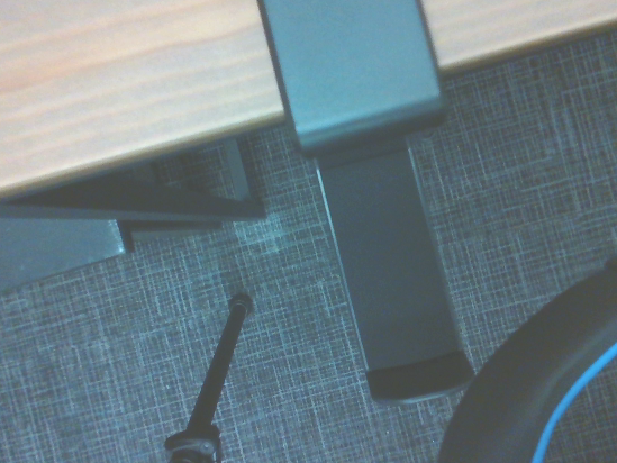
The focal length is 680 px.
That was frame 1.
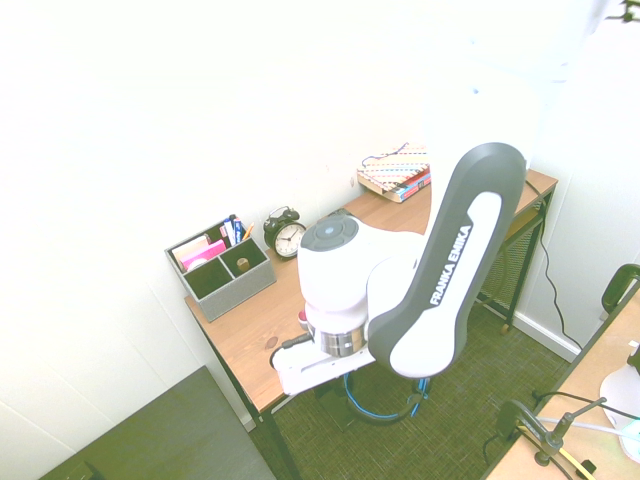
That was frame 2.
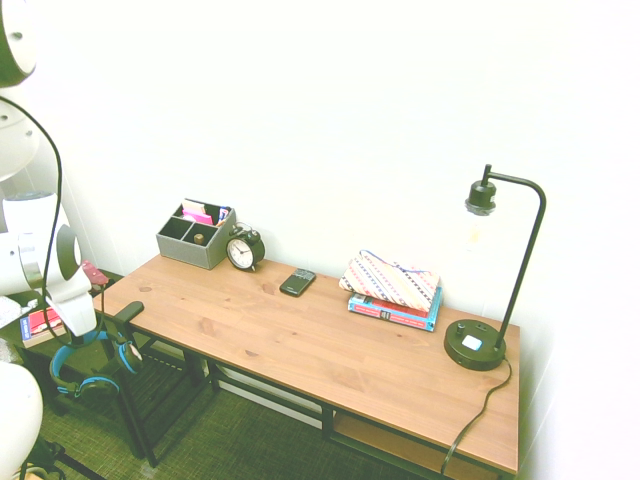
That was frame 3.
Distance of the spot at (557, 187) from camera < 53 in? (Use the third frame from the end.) yes
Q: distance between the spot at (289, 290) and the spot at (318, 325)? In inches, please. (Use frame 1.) 2.3
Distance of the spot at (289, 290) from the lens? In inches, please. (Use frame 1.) 34.2
